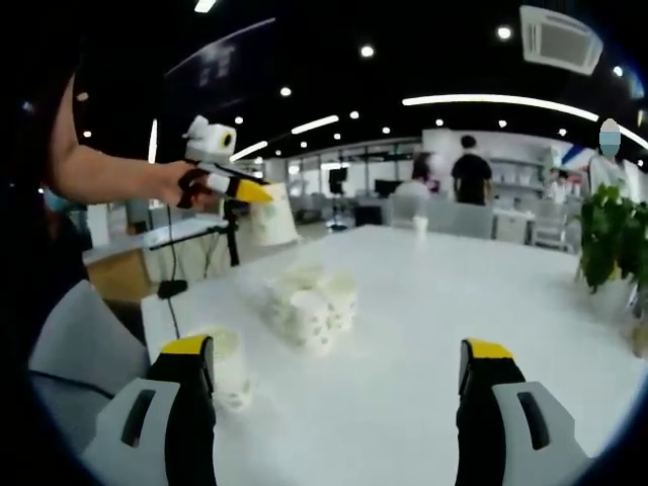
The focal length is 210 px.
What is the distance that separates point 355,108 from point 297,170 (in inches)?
88.74

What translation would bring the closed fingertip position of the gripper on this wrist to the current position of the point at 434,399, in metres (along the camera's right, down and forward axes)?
(0.106, 0.124, 0.056)

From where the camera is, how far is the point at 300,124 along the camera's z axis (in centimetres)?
430.4

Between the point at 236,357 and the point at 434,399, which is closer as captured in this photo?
the point at 236,357

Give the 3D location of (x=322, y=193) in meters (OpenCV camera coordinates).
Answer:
(-0.289, -1.295, 5.182)

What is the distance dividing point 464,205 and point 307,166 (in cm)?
490.2

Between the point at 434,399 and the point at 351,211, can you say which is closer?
the point at 434,399

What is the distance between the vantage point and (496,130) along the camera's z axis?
120.70 inches

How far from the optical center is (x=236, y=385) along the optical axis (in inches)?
6.48

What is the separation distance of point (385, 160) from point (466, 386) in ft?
18.533

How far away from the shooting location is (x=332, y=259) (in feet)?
2.307

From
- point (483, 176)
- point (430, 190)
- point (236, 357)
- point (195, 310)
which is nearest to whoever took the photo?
point (236, 357)

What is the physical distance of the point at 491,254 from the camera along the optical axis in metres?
0.655

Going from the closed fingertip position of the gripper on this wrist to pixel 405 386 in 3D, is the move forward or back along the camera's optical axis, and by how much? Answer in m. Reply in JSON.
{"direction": "forward", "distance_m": 0.086}

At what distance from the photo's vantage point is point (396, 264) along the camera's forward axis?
2.069ft

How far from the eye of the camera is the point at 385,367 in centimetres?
25.2

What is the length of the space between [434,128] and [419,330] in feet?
16.951

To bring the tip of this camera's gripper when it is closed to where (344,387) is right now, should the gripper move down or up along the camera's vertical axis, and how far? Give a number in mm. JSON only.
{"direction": "down", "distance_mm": 118}

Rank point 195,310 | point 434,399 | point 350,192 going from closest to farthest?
1. point 434,399
2. point 195,310
3. point 350,192

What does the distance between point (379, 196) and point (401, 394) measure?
16.274ft

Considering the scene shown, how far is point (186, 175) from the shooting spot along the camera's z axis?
0.250 m

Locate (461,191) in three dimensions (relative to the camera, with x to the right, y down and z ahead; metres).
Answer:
(1.461, -0.630, 2.115)

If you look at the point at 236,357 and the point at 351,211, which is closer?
the point at 236,357

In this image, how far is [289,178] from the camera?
5.313 meters

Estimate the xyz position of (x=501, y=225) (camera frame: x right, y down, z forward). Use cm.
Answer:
(206.8, -26.3, 206.1)

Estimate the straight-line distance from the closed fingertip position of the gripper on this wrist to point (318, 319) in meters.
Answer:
0.157

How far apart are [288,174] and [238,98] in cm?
510.7
